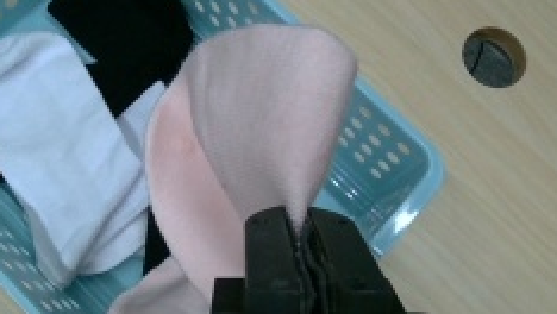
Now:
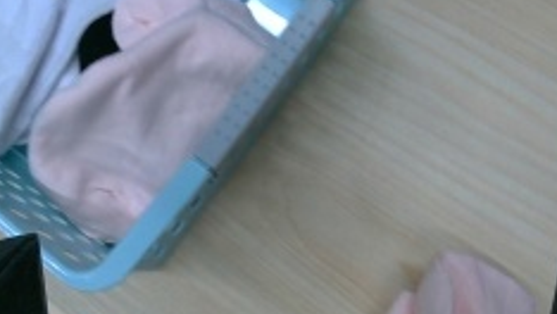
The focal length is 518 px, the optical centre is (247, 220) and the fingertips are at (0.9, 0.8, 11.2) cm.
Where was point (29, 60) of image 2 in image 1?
[107, 210]
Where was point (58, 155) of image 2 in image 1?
[132, 312]
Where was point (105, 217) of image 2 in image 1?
out of view
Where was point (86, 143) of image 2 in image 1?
[156, 305]
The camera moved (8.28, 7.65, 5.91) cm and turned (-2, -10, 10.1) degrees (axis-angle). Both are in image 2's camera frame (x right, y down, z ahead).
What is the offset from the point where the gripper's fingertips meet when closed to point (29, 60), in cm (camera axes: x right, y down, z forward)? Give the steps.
Same point in image 1: (107, 210)
Lens distortion: small
With the camera's turn undone = (107, 210) rotated by (2, 10, -10.1) degrees = (199, 209)
Parallax in x = 199 - 29 = 170 px
Pixels from centre = 199 - 247 = -48 px
Depth = (focal length · move right - pixels from centre · move ahead) / parallax = (518 · 8.28 - (-48) · 5.91) / 170 = (4289.04 - (-283.68)) / 170 = 4572.72 / 170 = 26.9 cm
Right of the camera = (x - centre x) · depth / focal length = (29 - 247) · 26.9 / 518 = -11.3 cm
Down from the camera = (y - centre y) · depth / focal length = (60 - 220) · 26.9 / 518 = -8.3 cm
From the fingertips = (right, down, depth) - fingertips = (-11.3, -8.3, 26.9) - (0.9, 0.8, 11.2) = (-12.2, -9.1, 15.7) cm
Between the fingers? no
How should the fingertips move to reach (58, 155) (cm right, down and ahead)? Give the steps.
Same point in image 1: (132, 312)
Lens distortion: small
With the camera's turn undone = (132, 312) rotated by (2, 10, -10.1) degrees = (240, 302)
Parallax in x = 240 - 58 = 182 px
Pixels from centre = 240 - 247 = -7 px
Depth = (focal length · move right - pixels from centre · move ahead) / parallax = (518 · 8.28 - (-7) · 5.91) / 182 = (4289.04 - (-41.37)) / 182 = 4330.41 / 182 = 23.8 cm
Right of the camera = (x - centre x) · depth / focal length = (58 - 247) · 23.8 / 518 = -8.7 cm
Down from the camera = (y - centre y) · depth / focal length = (155 - 220) · 23.8 / 518 = -3.0 cm
From the fingertips = (right, down, depth) - fingertips = (-8.7, -3.0, 23.8) - (0.9, 0.8, 11.2) = (-9.6, -3.8, 12.6) cm
Between the fingers? no
